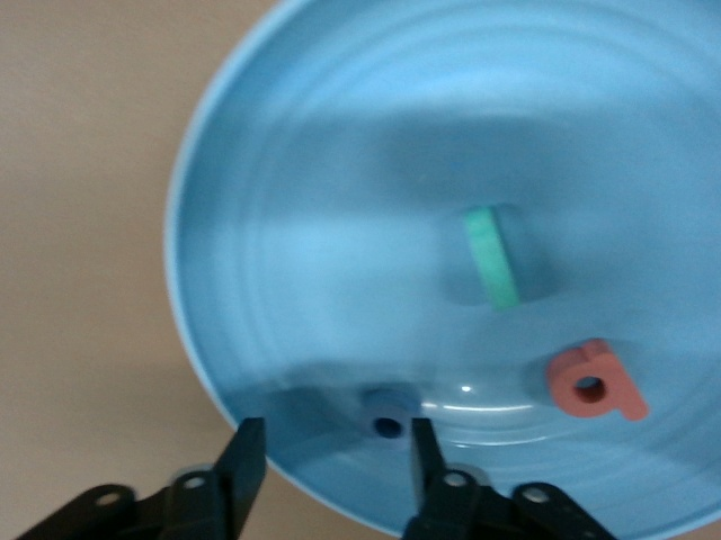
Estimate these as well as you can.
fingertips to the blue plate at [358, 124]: 0.113 metres
